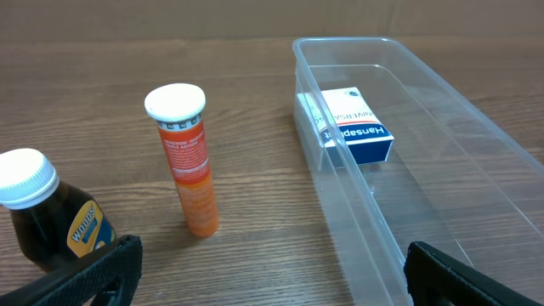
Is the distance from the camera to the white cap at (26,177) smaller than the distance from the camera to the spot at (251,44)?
yes
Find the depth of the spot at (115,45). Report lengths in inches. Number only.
20.1
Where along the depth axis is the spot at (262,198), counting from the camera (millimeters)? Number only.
277
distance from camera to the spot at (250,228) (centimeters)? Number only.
25.2
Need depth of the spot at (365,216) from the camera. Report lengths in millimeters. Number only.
164
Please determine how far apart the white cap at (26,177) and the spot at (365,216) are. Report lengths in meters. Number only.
0.188
